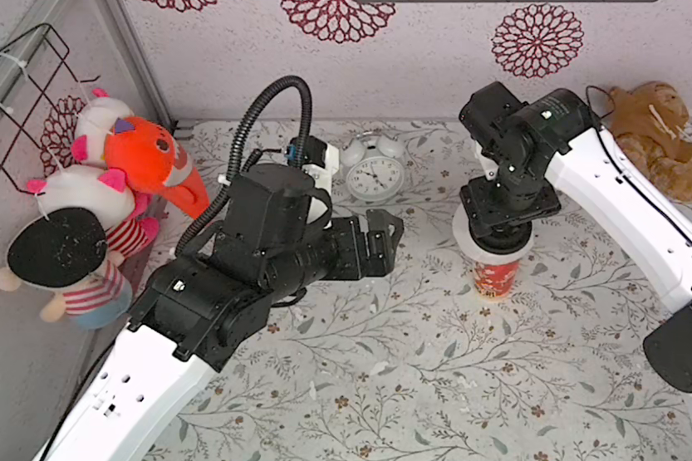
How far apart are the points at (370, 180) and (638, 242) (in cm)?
58.7
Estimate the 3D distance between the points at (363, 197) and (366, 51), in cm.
27.9
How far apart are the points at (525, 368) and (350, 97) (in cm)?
62.9
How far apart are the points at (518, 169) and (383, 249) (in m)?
0.160
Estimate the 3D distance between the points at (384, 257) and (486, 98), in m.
0.209
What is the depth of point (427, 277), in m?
1.018
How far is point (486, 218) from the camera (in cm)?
75.5
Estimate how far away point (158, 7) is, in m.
1.073
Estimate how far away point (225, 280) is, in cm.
48.7
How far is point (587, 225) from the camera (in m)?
1.088
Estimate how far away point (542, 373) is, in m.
0.913
